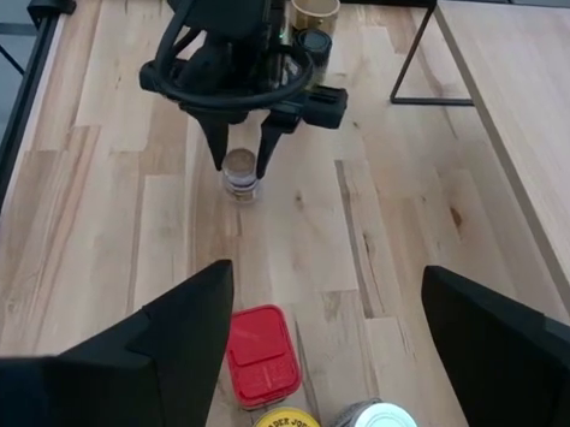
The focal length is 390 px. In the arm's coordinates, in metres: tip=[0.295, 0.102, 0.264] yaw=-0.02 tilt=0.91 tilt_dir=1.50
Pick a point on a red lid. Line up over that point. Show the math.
Red lid: at (263, 367)
Where the gripper would land: (287, 380)
Offset right in the picture ≈ -0.017 m
Offset up in the picture ≈ 0.008 m
Picture right, in the arm's axes = (cos(yaw), sin(yaw)) = (cos(-0.02), sin(-0.02)) = (1.000, -0.020)
Picture up, in the arm's axes = (-sin(yaw), cos(yaw)) = (0.020, 1.000)
Move = offset right * picture right + offset up * picture up = -0.017 * (1.000, -0.020) + 0.008 * (0.020, 1.000) = (-0.017, 0.008) m
New position = tip + move = (0.295, 0.102) + (-0.017, 0.008) = (0.278, 0.110) m
Length of the move = sqrt((-0.017)^2 + 0.008^2) = 0.019 m
Lined up to begin with (within 0.02 m)? 0.019 < 0.02, so yes
